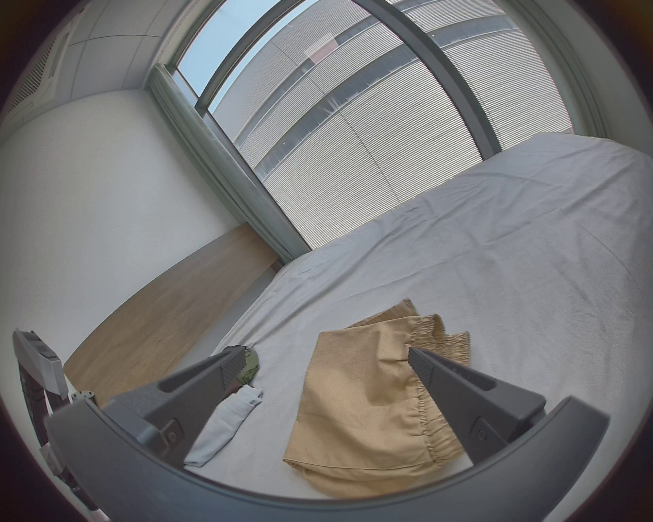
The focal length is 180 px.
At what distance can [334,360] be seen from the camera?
0.926 ft

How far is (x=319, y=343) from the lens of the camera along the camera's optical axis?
338 mm

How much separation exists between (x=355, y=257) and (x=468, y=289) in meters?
0.45

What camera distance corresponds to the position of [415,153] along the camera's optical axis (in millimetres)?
842

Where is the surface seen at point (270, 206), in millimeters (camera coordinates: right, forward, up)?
(-393, 1204, 392)

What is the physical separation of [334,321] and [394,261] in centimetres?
22.8

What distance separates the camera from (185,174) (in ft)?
3.53

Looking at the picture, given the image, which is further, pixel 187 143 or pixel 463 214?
pixel 187 143

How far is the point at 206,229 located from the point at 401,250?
122.7 centimetres

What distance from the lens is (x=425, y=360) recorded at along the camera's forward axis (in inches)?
2.87

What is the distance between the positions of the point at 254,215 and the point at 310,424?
1.29 metres

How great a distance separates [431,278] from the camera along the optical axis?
0.32m

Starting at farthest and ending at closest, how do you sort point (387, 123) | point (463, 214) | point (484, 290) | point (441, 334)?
point (387, 123), point (463, 214), point (484, 290), point (441, 334)

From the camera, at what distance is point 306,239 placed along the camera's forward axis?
4.471 ft

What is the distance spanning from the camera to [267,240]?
1.32 m

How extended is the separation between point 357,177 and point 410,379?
1083 mm

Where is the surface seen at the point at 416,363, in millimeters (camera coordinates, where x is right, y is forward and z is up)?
(49, 81, -55)

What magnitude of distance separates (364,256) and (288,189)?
34.85 inches

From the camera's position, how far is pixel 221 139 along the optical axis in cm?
110.4

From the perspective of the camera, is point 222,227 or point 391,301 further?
point 222,227

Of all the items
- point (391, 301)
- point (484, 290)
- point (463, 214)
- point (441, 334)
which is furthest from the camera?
point (463, 214)

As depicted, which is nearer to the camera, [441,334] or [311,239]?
[441,334]

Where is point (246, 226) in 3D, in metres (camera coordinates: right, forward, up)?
(-0.623, 1.298, 0.274)
